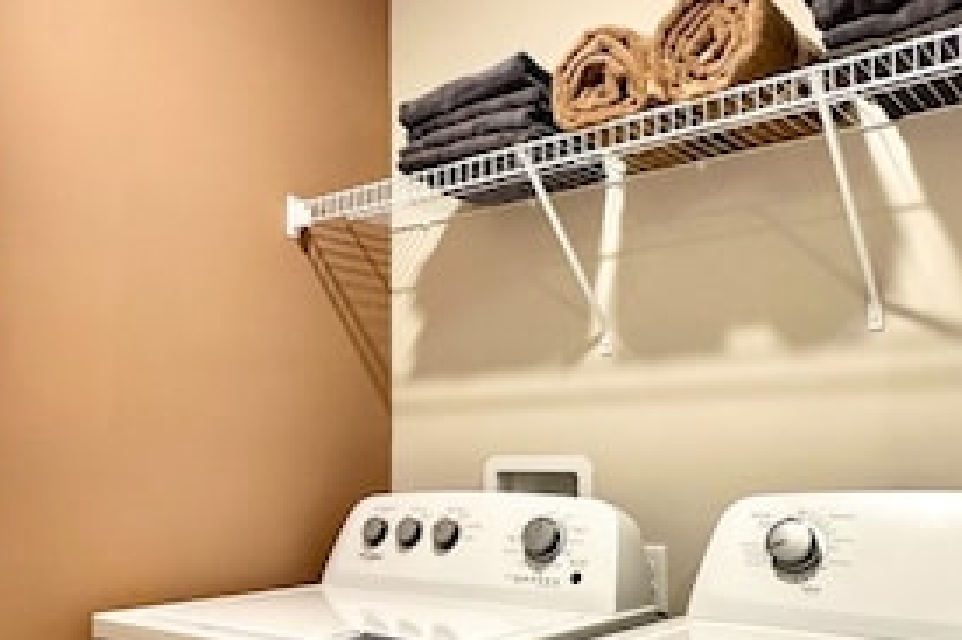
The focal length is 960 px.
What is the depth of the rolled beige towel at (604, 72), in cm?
159.6
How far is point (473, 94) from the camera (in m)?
1.757
